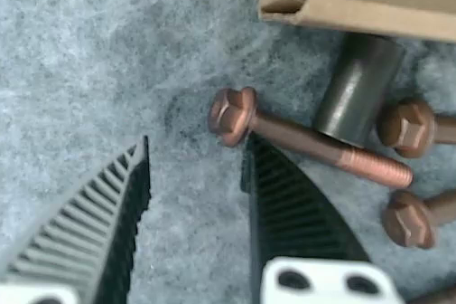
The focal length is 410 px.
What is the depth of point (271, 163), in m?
0.114
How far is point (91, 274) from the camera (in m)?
0.077
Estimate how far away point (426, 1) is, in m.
0.132
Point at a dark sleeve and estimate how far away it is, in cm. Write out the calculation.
Location: (357, 98)
Opposite edges: (333, 77), (384, 96)
Size in pixels = √((384 − 333)² + (96 − 77)²) = 54 px
Physical size ≈ 1.6 cm
Depth = focal length × physical size ÷ size in pixels = 410 × 1.6 ÷ 54 = 12.1 cm
